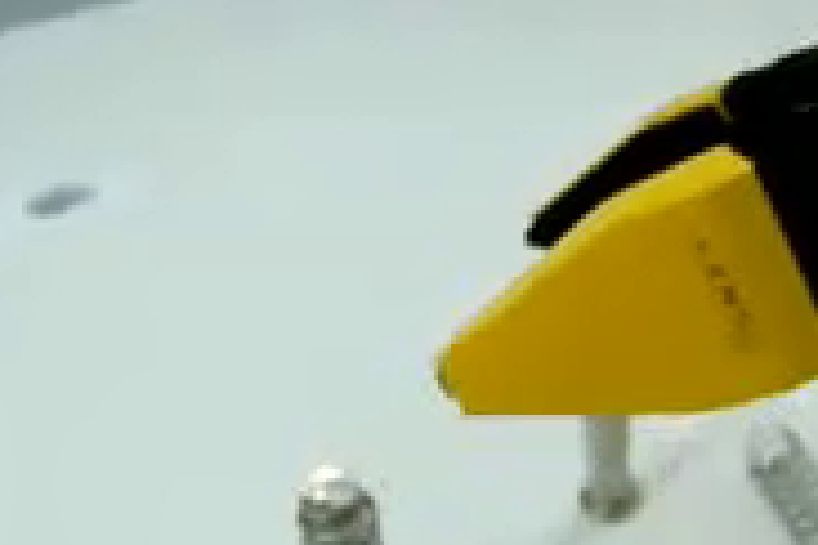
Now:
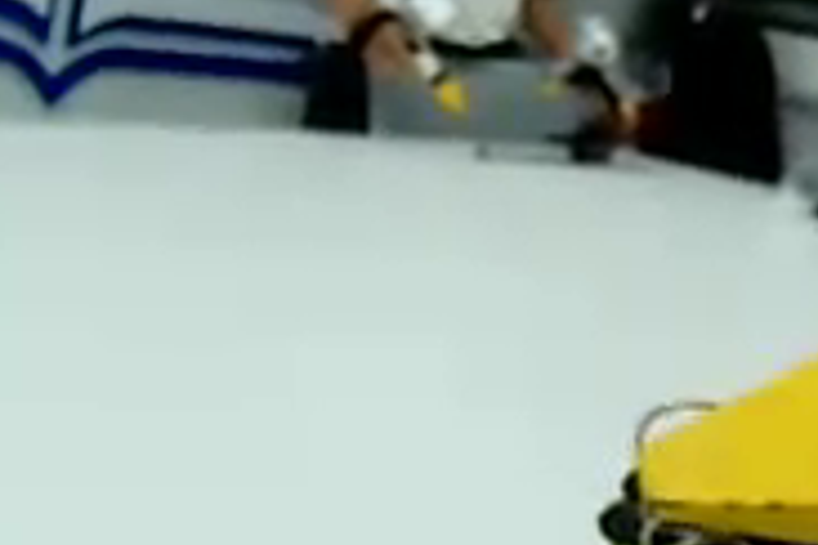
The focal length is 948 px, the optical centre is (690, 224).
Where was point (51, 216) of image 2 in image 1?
[299, 40]
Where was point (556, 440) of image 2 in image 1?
out of view
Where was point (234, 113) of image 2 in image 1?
out of view
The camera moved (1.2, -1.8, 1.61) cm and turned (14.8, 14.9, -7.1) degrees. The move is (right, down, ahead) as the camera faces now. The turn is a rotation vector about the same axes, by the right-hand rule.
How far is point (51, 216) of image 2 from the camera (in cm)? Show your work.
Same point in image 1: (299, 40)
Lens distortion: too large to triangulate
Estimated depth ≈ 59.8 cm
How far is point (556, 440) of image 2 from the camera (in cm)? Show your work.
Same point in image 1: out of view, so can't triangulate
Estimated depth ≈ 46.2 cm
